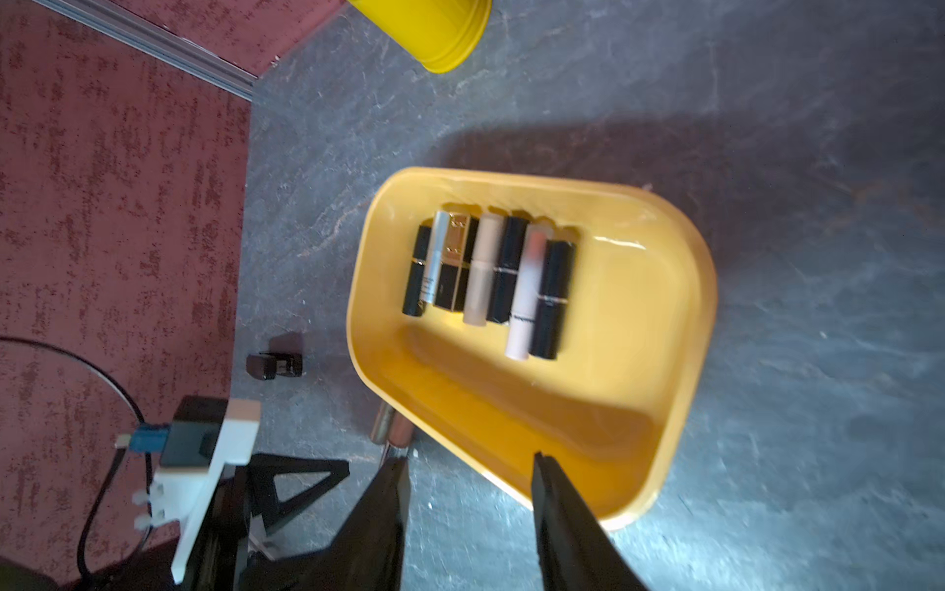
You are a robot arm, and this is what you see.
Quick one: lateral offset from the jaws to the pale pink tube, in cm? Roughly is fine.
Right: 4 cm.
Still short of the pale pink tube after the jaws advance 8.8 cm straight ahead? Answer yes or no.
Yes.
